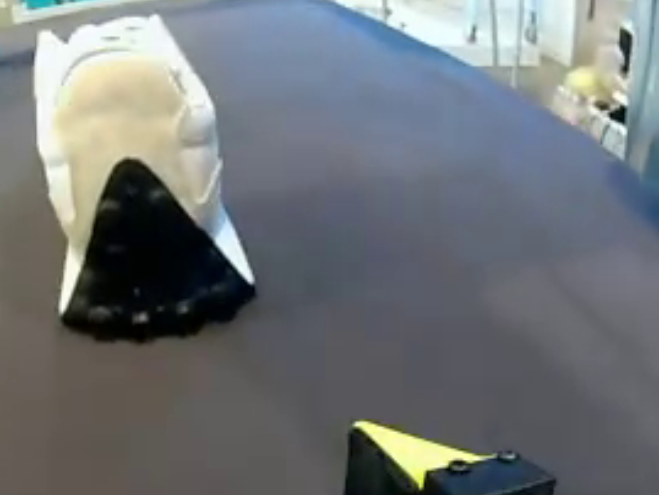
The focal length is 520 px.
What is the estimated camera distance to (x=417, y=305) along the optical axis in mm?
248

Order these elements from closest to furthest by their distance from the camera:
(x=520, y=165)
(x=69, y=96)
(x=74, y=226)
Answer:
(x=69, y=96), (x=74, y=226), (x=520, y=165)

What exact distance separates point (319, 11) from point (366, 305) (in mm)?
724

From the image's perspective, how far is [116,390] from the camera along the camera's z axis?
0.629ft

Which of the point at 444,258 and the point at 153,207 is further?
the point at 444,258

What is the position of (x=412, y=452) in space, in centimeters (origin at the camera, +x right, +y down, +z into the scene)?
(1.9, 4.0, 9.8)

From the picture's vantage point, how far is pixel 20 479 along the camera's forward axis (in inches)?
5.95

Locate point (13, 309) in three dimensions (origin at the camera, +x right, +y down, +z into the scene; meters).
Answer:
(-0.155, 0.033, 0.223)

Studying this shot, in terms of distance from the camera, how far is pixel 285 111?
0.440 metres

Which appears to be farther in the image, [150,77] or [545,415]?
[545,415]

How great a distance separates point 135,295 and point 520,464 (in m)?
0.170

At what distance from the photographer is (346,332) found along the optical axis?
231 millimetres

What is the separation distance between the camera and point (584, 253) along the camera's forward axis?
0.288 m

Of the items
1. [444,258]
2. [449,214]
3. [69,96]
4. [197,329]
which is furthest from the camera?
[449,214]

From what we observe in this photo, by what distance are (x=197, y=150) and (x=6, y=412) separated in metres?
0.136

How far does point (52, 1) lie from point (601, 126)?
2.226 m

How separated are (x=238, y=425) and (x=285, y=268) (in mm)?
97

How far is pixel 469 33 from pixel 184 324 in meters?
3.482

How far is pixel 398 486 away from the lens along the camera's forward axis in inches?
3.54

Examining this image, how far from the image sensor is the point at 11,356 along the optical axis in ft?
0.652

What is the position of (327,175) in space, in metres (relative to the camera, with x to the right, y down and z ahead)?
(-0.001, -0.048, 0.348)

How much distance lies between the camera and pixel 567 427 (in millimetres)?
192

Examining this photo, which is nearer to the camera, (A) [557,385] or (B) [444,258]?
(A) [557,385]
